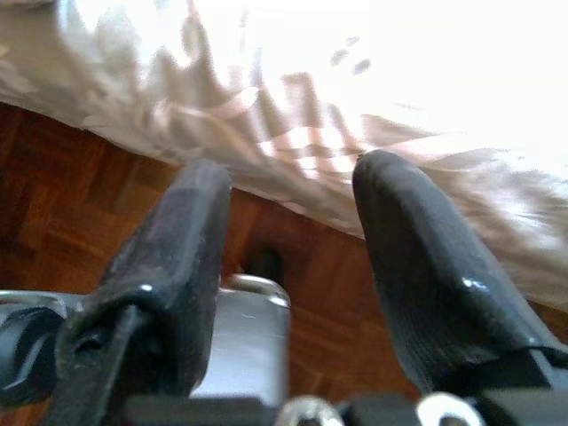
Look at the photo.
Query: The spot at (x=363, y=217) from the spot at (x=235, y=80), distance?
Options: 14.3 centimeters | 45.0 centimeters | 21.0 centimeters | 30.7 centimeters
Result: 21.0 centimeters
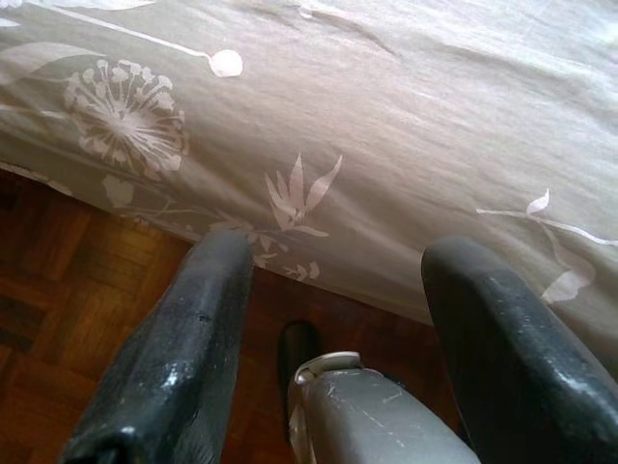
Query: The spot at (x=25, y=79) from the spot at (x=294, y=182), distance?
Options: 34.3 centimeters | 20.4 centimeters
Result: 20.4 centimeters
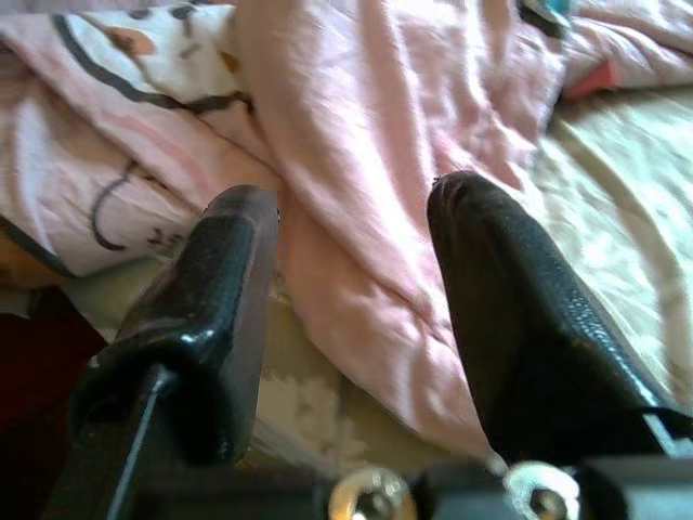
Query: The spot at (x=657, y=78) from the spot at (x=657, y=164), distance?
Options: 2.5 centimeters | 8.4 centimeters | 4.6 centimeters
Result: 8.4 centimeters
